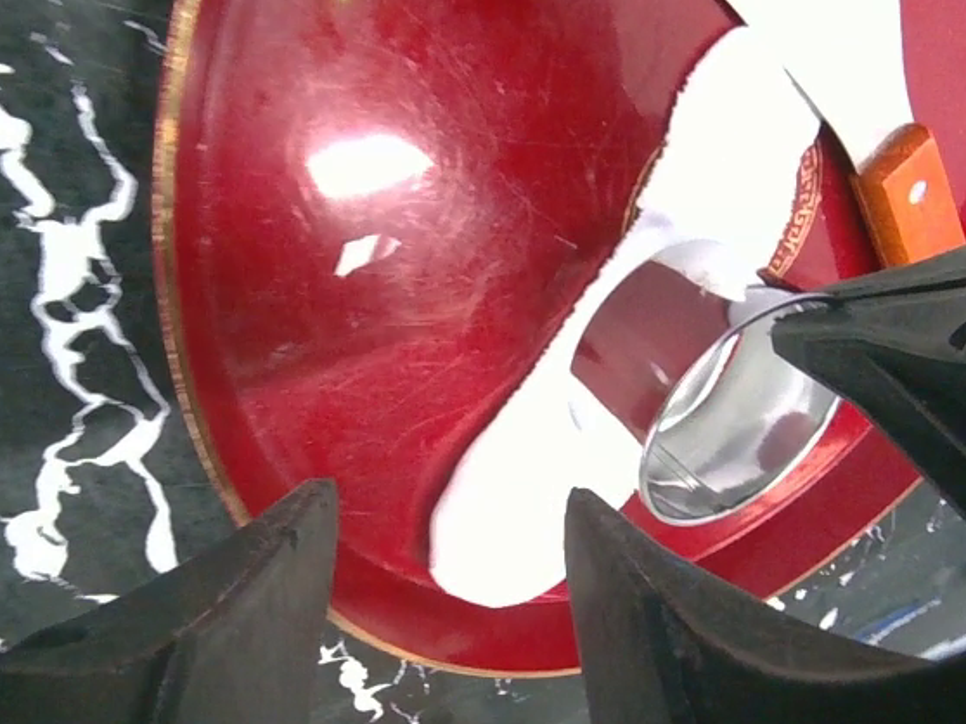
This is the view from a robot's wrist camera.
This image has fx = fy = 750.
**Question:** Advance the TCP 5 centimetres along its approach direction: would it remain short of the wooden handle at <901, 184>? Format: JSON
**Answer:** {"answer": true}

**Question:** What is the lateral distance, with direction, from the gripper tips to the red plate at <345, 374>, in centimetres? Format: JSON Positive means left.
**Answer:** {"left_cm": 2.5}

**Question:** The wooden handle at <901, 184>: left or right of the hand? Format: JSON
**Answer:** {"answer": "right"}

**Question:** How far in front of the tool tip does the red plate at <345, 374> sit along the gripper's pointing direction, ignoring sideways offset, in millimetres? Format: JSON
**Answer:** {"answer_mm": 42}

